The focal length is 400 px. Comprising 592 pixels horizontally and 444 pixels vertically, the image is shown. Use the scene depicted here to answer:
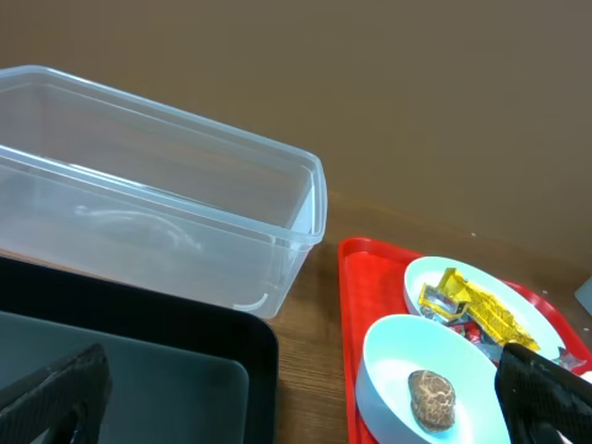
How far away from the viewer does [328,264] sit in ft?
1.481

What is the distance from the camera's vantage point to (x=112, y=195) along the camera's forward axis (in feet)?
0.912

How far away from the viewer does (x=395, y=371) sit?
1.089ft

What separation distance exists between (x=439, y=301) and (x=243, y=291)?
19.7 centimetres

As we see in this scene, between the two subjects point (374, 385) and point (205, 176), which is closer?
point (374, 385)

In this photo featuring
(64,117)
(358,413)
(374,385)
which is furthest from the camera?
(64,117)

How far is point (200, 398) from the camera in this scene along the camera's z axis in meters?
0.263

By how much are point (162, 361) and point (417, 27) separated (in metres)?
0.495

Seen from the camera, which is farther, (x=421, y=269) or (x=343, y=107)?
(x=343, y=107)

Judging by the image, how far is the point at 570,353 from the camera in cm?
40.8

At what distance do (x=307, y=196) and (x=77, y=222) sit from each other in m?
0.208

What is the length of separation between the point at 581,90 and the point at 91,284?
651 millimetres

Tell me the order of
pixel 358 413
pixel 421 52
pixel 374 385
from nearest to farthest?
1. pixel 374 385
2. pixel 358 413
3. pixel 421 52

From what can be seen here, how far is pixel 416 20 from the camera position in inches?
20.27

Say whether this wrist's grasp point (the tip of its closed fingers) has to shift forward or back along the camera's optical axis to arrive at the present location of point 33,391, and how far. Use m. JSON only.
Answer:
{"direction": "back", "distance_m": 0.024}

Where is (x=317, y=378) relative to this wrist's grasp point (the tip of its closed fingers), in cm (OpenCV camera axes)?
(1.5, 8.8, 21.7)

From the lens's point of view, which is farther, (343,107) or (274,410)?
(343,107)

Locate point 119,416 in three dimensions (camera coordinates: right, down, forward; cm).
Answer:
(-10.4, 11.4, 23.5)

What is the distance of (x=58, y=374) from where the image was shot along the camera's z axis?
3.06 inches

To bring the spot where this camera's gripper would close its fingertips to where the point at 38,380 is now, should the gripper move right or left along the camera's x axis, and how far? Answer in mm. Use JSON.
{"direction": "left", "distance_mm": 49}

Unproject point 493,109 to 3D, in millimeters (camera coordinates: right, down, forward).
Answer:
(286, -163, 567)

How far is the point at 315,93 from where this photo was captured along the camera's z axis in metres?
0.564

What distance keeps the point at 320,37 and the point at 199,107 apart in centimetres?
19.6

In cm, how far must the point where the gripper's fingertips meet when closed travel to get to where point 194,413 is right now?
19.2

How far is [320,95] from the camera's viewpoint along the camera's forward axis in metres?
0.566

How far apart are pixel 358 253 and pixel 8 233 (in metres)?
0.346

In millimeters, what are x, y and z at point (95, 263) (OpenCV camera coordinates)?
(-160, 33, 322)
